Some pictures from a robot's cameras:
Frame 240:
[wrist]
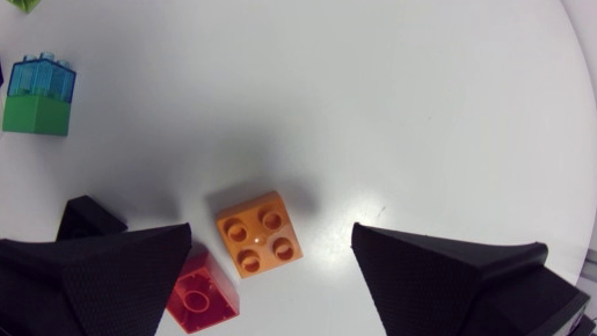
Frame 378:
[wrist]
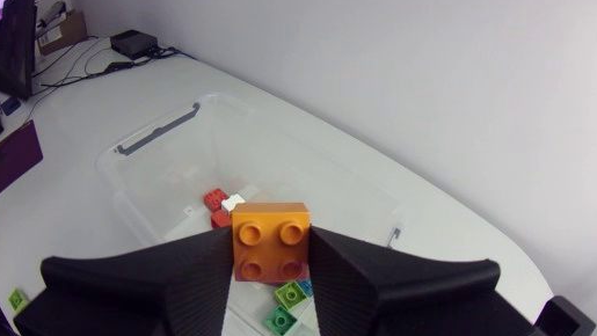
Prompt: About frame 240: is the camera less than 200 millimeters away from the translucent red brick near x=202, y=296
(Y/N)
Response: Y.

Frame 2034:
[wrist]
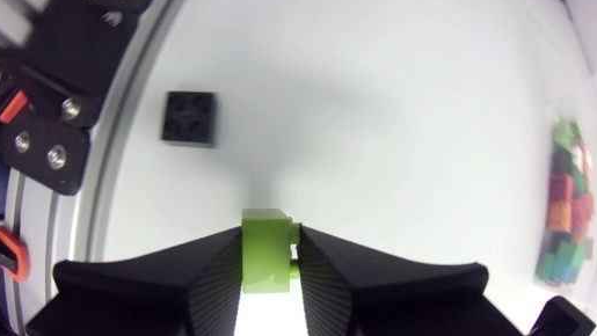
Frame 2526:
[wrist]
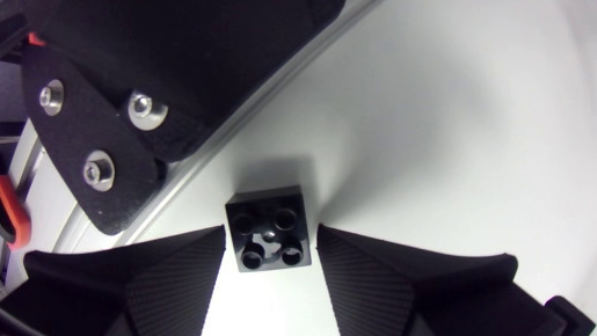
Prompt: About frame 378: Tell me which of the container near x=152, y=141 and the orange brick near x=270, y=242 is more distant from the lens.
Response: container

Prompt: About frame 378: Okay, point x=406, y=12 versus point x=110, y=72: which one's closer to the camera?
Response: point x=406, y=12

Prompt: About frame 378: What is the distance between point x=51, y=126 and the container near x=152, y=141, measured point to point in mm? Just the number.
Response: 523

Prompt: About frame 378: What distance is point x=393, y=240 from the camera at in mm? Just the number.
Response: 224

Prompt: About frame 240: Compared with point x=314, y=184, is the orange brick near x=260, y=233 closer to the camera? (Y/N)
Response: Y.

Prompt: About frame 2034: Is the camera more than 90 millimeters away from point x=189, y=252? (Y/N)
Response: N.

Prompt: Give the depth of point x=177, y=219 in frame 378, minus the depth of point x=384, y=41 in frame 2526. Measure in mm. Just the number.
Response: 261

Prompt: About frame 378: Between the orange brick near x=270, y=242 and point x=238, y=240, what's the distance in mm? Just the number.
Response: 13

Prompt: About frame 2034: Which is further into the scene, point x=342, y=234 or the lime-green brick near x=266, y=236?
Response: point x=342, y=234

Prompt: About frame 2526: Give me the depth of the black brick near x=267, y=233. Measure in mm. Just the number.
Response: 118

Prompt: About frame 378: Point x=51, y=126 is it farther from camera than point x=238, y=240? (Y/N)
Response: Y.

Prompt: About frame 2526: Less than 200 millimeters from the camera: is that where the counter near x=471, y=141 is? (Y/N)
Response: Y.

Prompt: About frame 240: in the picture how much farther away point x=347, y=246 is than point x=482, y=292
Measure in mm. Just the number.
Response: 106

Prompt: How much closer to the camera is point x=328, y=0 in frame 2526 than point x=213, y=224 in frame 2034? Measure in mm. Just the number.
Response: 89

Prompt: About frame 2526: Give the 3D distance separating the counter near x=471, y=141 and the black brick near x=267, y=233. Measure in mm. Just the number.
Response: 118

